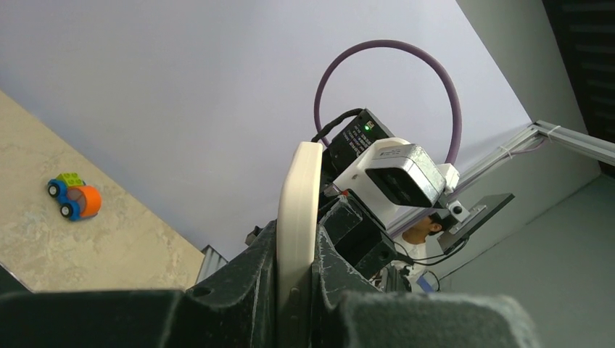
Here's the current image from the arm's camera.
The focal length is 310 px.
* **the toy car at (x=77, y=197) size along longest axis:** 0.10m.
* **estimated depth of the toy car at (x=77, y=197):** 0.60m.
